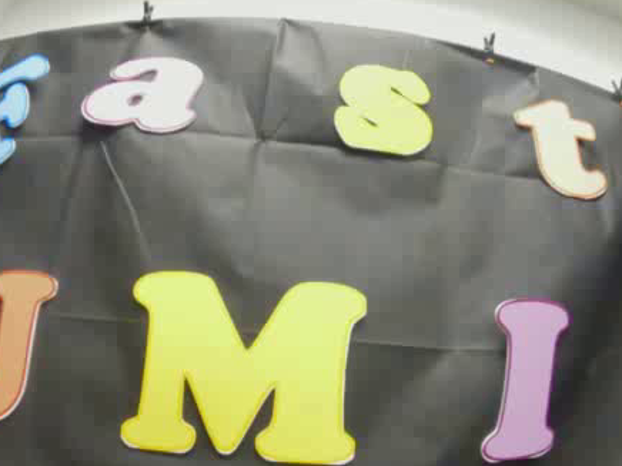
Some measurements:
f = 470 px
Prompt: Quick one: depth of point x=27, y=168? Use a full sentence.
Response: Point x=27, y=168 sits 70.3 cm from the camera.

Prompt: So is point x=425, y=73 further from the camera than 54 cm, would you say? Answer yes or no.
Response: yes

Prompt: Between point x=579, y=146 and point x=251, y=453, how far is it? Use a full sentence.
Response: Taking depth into account, point x=251, y=453 and point x=579, y=146 are 101.0 cm apart.

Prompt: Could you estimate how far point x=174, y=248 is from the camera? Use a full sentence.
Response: The distance from the camera to point x=174, y=248 is 68.0 cm.

